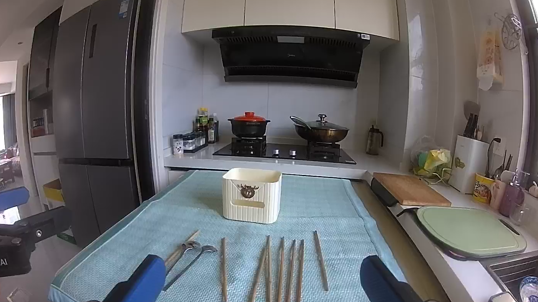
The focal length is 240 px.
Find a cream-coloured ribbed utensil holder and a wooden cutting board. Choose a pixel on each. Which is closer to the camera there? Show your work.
Cream-coloured ribbed utensil holder: at (251, 193), depth ~ 65.6 cm
Wooden cutting board: at (409, 189), depth ~ 74.2 cm
Depths: 65.6 < 74.2
Closer to the camera: cream-coloured ribbed utensil holder
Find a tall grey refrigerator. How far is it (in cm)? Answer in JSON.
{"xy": [93, 56], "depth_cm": 98.9}
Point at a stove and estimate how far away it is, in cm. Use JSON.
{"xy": [251, 148], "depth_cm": 135.0}
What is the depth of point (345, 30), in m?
1.02
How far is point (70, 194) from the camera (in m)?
1.35
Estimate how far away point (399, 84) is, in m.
1.08
